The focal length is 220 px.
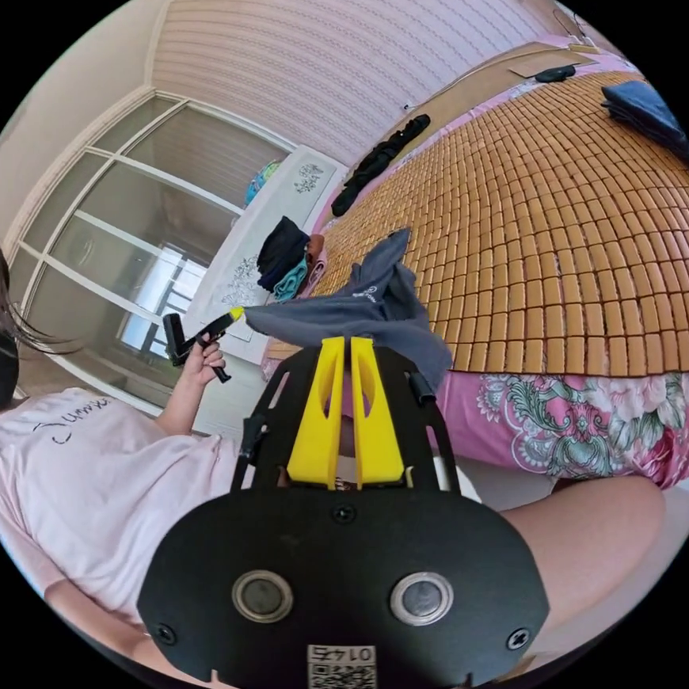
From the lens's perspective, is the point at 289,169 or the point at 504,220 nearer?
the point at 504,220

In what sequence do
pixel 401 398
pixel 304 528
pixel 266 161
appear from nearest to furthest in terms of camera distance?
1. pixel 304 528
2. pixel 401 398
3. pixel 266 161

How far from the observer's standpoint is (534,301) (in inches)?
8.53

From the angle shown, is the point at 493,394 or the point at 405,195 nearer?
the point at 493,394

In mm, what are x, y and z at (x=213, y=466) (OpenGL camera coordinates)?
(-168, -157, -231)

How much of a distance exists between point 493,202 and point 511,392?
359 millimetres

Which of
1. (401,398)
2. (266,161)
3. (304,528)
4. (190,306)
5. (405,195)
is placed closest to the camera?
(304,528)

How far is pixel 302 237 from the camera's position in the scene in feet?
3.049

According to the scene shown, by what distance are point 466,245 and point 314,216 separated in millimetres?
1550

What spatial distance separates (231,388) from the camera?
1.381 metres

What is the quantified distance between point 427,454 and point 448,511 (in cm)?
2.1

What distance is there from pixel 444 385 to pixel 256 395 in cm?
142.7

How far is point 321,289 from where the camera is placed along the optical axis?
0.921 meters

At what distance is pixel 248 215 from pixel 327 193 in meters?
0.713

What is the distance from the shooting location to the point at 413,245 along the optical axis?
0.496 m

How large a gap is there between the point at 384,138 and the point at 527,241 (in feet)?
5.645

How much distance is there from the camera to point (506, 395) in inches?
8.67

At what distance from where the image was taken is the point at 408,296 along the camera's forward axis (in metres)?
0.398

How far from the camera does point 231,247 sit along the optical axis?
1297mm

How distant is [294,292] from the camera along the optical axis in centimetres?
101.0

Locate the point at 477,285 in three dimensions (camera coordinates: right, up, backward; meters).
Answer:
(0.209, 0.091, -0.304)

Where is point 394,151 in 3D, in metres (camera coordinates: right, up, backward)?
(0.263, 1.001, -0.872)

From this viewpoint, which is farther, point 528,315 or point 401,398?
point 528,315
